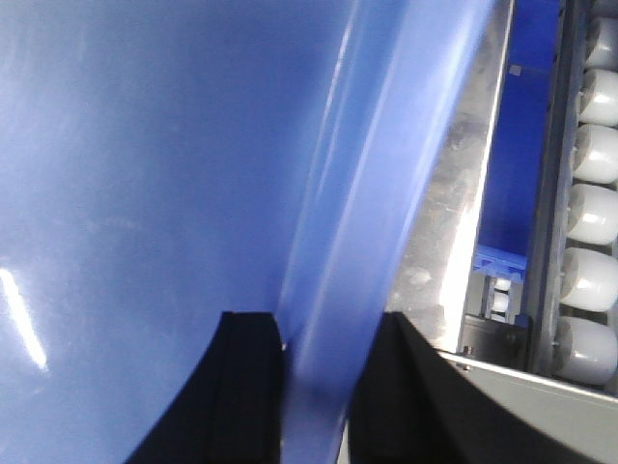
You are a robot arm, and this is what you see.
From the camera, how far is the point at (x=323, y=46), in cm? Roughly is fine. 15
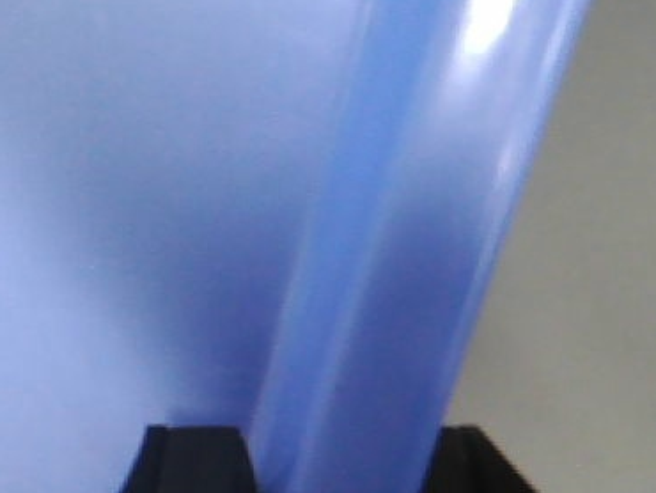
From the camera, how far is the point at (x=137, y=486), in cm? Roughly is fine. 9
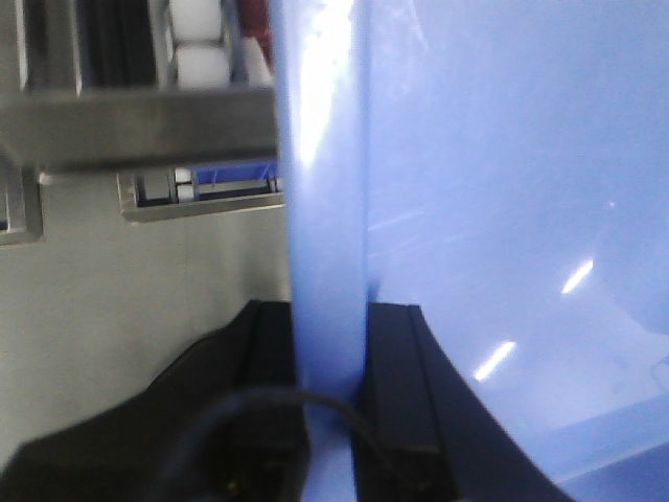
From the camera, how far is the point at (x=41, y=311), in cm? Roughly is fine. 101
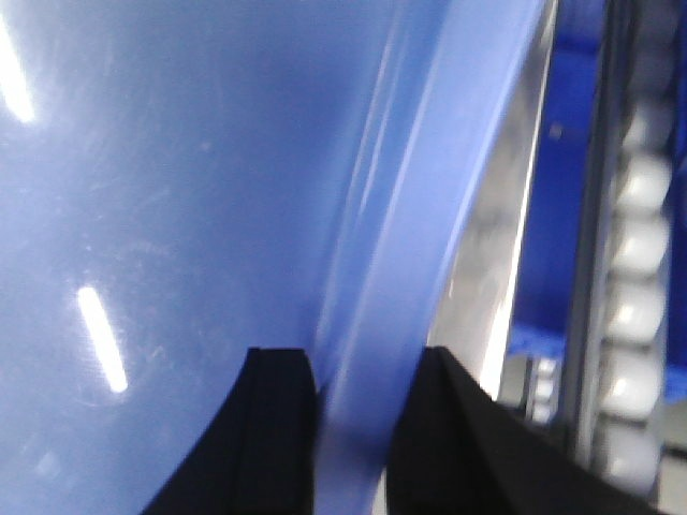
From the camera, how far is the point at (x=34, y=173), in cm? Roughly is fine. 18
